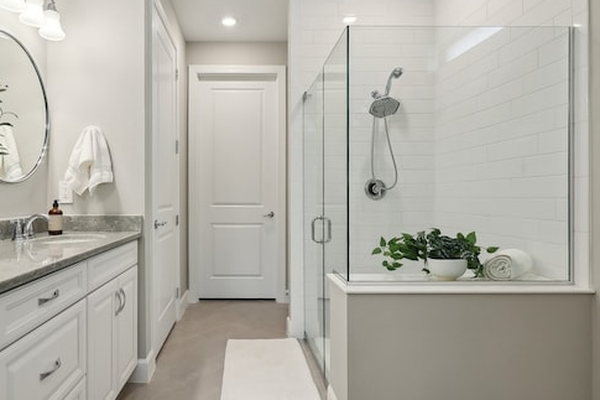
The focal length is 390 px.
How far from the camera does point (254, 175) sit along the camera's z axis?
4.04 meters

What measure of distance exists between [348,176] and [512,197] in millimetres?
822

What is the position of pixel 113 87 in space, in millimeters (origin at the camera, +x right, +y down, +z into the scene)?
(-1103, -663, 2191)

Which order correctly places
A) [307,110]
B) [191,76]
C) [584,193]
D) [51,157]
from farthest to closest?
[191,76], [307,110], [51,157], [584,193]

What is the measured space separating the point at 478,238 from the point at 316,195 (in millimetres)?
993

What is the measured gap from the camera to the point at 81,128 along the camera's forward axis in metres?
2.19

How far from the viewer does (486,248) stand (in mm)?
2036

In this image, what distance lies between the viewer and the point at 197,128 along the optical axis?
3.91 metres

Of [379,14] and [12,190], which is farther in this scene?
[379,14]

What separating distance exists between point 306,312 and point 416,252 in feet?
4.42

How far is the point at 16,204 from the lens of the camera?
75.2 inches

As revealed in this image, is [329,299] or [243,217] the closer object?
[329,299]

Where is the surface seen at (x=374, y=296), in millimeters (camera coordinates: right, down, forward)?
(309, 410, 1717)

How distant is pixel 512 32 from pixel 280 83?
2.36 m

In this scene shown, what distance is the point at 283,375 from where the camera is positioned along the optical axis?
241cm

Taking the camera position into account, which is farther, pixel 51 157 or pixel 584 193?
pixel 51 157

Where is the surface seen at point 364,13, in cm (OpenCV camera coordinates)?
(48, -144, 302)

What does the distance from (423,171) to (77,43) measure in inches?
85.1

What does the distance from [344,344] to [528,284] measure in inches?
33.9

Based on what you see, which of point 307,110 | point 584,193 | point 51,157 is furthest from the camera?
point 307,110

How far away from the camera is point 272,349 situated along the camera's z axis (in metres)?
2.80

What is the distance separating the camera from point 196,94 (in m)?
3.90

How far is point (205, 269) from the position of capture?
4.05 metres
